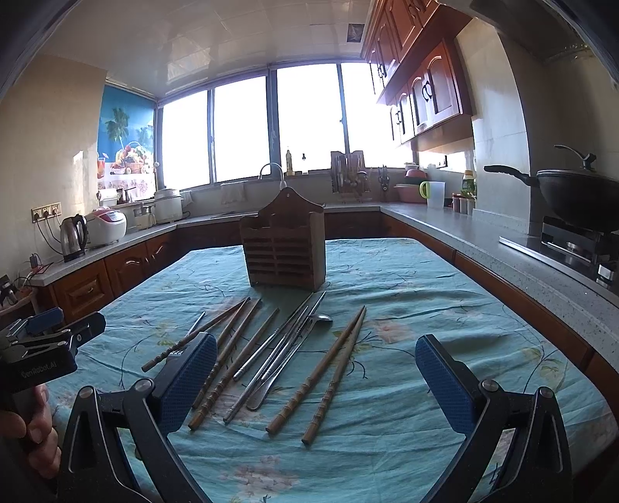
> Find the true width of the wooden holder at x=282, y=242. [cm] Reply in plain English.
The wooden holder at x=282, y=242 measures 15.8 cm across.
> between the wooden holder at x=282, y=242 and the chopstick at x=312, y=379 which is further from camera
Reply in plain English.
Of the wooden holder at x=282, y=242 and the chopstick at x=312, y=379, the camera is farther from the wooden holder.
